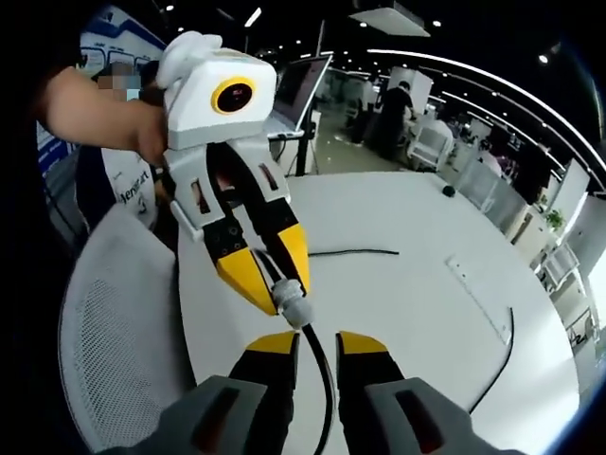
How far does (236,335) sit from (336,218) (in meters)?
0.339

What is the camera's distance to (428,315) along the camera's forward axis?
0.309 m

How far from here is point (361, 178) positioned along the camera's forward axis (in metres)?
0.670

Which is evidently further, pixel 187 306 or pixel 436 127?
pixel 436 127

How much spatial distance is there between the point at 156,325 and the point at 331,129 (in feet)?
14.498

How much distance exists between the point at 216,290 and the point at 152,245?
0.144 metres

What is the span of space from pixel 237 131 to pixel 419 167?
2865mm

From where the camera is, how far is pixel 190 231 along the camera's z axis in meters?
0.105

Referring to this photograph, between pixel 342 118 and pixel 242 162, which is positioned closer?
pixel 242 162

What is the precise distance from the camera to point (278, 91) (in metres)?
0.618

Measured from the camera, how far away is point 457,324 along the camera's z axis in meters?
0.295

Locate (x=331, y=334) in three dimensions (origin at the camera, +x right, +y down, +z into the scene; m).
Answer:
(0.031, 0.146, 0.272)

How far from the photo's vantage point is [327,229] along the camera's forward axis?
0.442 meters

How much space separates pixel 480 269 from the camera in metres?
0.422

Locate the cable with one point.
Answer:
[325, 379]

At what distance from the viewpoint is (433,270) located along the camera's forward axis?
15.60 inches

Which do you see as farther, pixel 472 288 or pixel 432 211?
pixel 432 211

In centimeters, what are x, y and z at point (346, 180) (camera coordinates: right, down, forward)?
(11.6, -18.1, 63.4)
